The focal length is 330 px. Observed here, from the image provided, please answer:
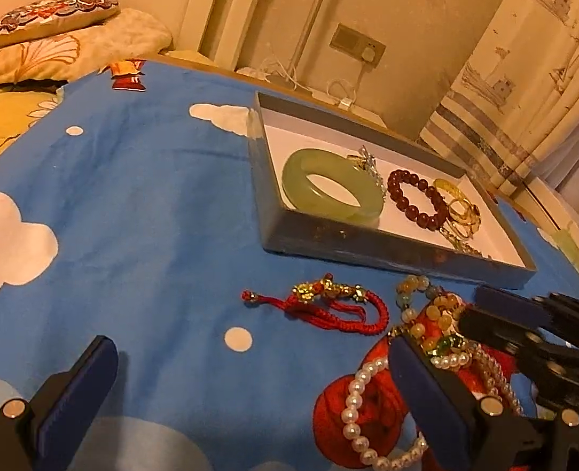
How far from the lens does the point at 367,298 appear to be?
0.189m

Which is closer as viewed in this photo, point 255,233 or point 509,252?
point 255,233

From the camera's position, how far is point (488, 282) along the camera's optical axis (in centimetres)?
25.9

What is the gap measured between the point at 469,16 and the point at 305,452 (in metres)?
1.288

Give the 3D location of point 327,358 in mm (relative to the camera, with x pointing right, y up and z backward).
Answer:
(19, -59, -152)

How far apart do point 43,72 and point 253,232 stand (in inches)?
26.84

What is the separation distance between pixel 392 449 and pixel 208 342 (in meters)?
0.101

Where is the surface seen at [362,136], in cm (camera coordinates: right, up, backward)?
(7.8, 10.5, -33.3)

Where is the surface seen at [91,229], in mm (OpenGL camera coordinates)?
(-101, 4, -147)

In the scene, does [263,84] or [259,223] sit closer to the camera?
[259,223]

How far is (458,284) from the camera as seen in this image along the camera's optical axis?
0.797 ft

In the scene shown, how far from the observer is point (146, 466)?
0.281ft

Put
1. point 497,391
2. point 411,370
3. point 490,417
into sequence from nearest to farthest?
point 490,417 → point 411,370 → point 497,391

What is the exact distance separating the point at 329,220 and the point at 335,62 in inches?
39.38

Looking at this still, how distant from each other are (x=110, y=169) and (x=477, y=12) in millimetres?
1261

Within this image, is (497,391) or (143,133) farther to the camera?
(143,133)

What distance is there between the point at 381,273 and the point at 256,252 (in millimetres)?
87

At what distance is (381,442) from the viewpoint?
5.00 inches

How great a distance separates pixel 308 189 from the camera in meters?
0.214

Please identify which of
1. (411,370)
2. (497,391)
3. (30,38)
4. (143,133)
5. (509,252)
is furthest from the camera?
(30,38)

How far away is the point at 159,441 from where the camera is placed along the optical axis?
0.095 metres

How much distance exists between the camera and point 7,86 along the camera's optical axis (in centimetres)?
49.4

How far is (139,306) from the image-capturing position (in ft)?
0.430
